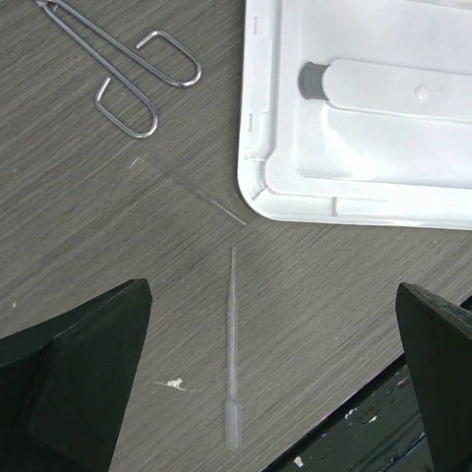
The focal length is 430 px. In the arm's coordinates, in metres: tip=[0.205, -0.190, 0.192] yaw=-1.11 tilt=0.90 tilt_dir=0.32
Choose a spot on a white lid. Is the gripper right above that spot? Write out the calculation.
White lid: pixel (399, 151)
Spot straight below the gripper: (234, 264)
Offset right in the image ≈ 0.133 m
Offset up in the image ≈ 0.090 m
Image right, in the arm's axes = (cos(yaw), sin(yaw)) = (cos(-1.11), sin(-1.11)) = (0.445, -0.896)
Image up, in the arm's axes = (-sin(yaw), cos(yaw)) = (0.896, 0.445)
Move = offset right · image right + offset up · image up = 0.133 · (0.445, -0.896) + 0.090 · (0.896, 0.445) = (0.140, -0.079) m
Target = tip + move = (0.205, -0.190) + (0.140, -0.079) = (0.345, -0.269) m
Length of the move = √(0.140² + (-0.079)²) = 0.161 m
Lined up (within 0.02 m)? 0.161 ≥ 0.02, so no
